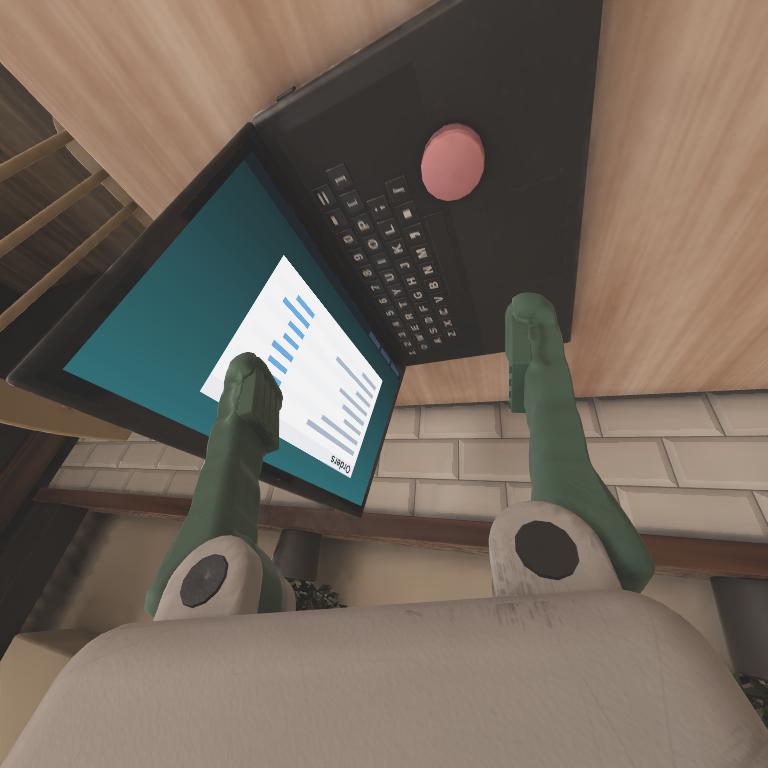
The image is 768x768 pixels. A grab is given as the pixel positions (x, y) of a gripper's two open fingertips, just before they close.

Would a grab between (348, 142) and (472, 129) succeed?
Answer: No

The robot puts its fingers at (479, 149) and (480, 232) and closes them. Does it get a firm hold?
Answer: No

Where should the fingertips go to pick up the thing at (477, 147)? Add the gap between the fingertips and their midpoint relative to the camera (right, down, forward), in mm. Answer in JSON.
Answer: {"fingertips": [[408, 165], [499, 152]], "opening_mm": 65, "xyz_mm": [50, -165, 227]}

